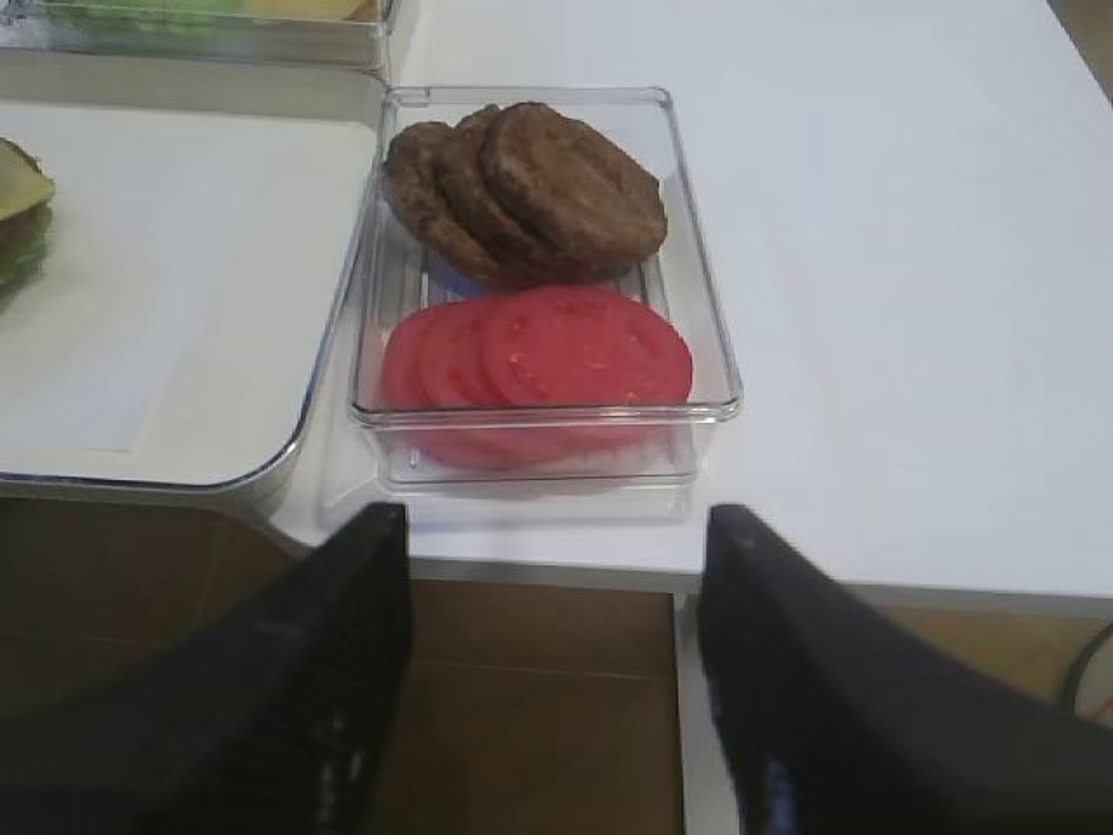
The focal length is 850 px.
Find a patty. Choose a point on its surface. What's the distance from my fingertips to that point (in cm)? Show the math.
Where the fingertips would meet: pixel (558, 565), depth ≈ 12.2 cm
Patty: pixel (553, 173), depth ≈ 35.9 cm
Ahead = object depth - fingertip depth = 35.9 - 12.2 = 23.7 cm
Right of the fingertips ≈ -0.3 cm
Down from the fingertips ≈ -11.7 cm
Distance = √(ahead² + right² + down²) = √(23.7² + (-0.3)² + (-11.7)²) = 26.4 cm
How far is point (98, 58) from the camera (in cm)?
43.7
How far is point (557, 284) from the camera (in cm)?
35.4
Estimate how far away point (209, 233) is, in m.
0.39
